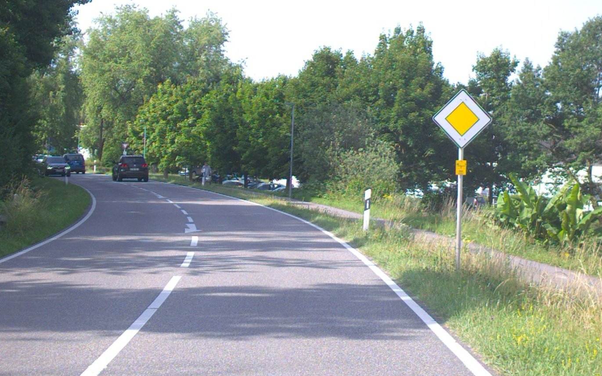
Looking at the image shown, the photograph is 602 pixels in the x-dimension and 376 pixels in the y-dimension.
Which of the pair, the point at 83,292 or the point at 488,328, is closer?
the point at 488,328

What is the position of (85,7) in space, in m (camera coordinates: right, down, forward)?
(-9.93, -8.30, 69.40)

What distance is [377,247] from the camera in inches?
1151

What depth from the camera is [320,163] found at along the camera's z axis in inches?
2963

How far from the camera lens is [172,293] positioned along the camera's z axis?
63.9ft

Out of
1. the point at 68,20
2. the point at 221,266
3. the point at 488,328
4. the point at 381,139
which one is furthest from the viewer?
the point at 381,139

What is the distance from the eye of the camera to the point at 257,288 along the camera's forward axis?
20405 mm

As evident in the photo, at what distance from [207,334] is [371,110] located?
208 feet

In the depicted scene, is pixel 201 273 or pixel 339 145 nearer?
pixel 201 273

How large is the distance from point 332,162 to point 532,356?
63858 millimetres

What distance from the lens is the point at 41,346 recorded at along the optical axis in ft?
44.1

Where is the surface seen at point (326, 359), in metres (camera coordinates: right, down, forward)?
(0.22, 1.45, 12.80)

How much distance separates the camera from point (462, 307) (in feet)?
53.4

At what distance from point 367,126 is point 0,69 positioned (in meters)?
31.3

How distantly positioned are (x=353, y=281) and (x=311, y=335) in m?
7.28

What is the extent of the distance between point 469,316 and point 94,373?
490 cm

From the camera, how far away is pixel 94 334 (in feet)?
47.5

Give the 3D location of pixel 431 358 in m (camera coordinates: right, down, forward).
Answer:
(1.12, 1.46, 12.96)

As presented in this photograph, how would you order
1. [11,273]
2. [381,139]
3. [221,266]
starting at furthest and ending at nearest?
[381,139], [221,266], [11,273]

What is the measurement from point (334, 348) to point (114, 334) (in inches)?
90.5

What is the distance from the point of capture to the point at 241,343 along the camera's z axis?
1387cm

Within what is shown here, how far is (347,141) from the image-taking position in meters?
75.6

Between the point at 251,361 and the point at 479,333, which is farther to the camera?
the point at 479,333
